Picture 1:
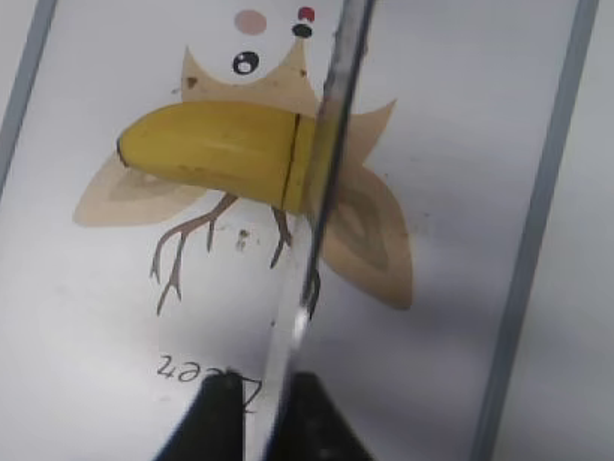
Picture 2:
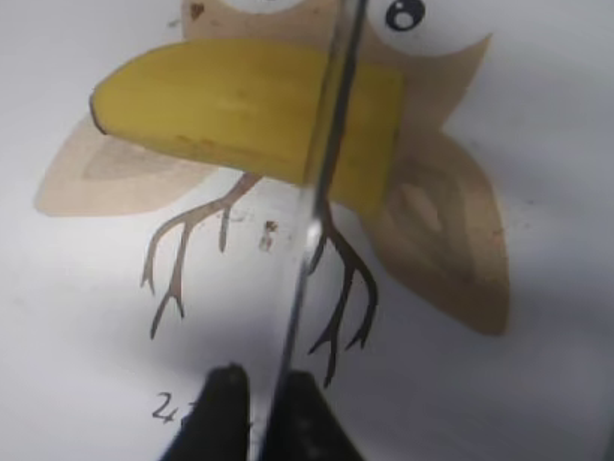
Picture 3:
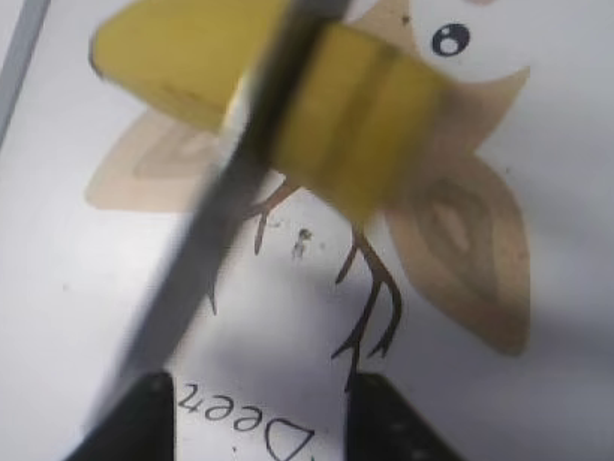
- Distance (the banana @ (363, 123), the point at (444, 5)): 55 mm
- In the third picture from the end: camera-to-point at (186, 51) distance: 299 mm
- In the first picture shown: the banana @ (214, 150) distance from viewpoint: 268 mm
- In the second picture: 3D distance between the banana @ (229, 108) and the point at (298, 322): 67 mm
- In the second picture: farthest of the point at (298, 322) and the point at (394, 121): the point at (298, 322)
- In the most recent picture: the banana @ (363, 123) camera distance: 194 mm
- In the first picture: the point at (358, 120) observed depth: 301 mm
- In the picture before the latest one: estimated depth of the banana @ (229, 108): 183 mm
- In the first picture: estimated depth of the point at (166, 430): 288 mm
